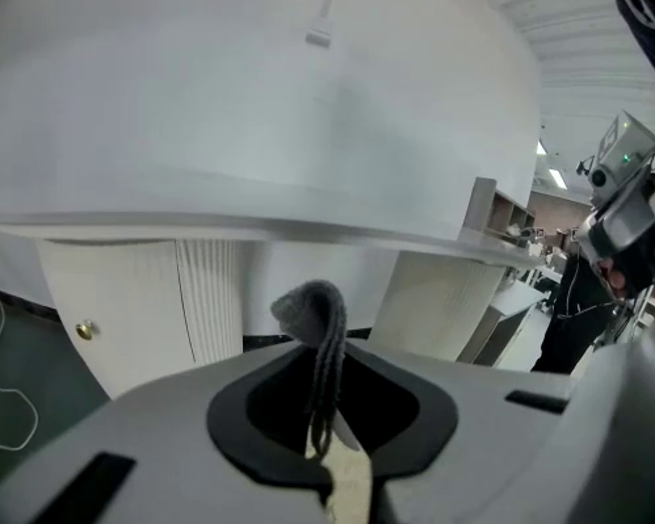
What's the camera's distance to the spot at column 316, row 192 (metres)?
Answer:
0.605
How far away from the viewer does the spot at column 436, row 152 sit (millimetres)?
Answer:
763
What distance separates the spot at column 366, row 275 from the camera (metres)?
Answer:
0.908
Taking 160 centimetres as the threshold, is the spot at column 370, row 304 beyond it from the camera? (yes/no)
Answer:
no
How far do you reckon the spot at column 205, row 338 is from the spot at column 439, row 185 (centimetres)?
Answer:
105.0
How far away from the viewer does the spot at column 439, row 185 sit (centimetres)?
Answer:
84.4
